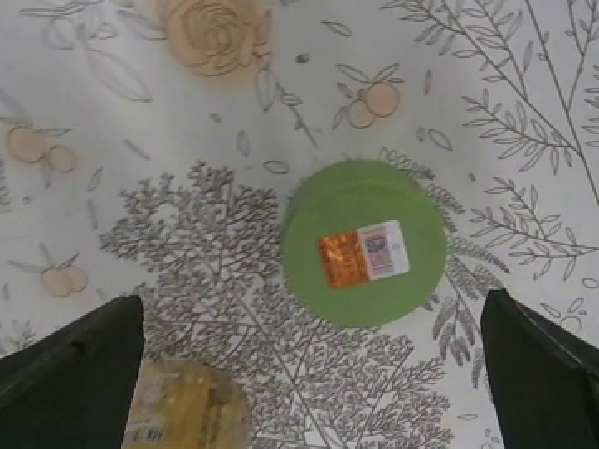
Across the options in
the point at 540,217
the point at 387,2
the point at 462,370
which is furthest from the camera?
the point at 462,370

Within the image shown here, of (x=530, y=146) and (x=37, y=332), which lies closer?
(x=530, y=146)

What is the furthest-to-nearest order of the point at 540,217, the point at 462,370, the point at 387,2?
the point at 462,370, the point at 540,217, the point at 387,2

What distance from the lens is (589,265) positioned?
0.21 m

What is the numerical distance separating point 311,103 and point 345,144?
1.6cm

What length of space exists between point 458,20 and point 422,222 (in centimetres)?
5.8

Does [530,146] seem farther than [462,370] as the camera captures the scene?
No

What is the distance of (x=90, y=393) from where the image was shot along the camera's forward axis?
116mm

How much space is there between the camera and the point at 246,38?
0.18 metres

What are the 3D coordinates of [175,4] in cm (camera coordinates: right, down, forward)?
(-3.4, -6.0, 17.9)

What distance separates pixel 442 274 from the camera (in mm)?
196

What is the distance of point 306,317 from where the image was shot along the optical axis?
0.22 metres

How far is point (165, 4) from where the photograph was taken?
17.9cm

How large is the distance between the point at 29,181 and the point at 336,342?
0.371ft

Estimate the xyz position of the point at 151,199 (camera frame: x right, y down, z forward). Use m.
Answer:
(-0.046, -0.008, 0.204)

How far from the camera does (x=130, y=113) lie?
0.19m

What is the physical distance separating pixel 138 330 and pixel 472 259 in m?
0.12

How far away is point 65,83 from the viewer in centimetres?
18.9

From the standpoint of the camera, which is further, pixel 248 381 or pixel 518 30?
pixel 248 381

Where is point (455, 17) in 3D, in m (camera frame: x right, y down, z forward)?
(0.043, -0.058, 0.180)

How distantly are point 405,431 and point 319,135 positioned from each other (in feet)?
0.40

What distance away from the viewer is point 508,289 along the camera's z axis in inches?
8.60

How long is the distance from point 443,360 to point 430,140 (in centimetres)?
8.3
